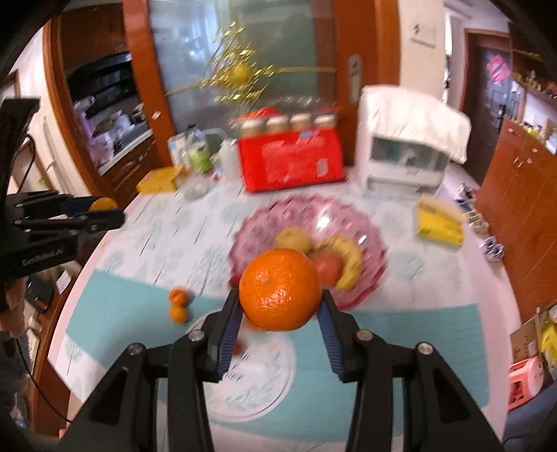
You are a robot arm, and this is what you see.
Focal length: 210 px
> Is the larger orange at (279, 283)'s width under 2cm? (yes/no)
No
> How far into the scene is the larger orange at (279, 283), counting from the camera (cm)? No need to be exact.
It's 10cm away.
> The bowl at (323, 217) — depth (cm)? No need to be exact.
Roughly 45cm from the viewpoint.
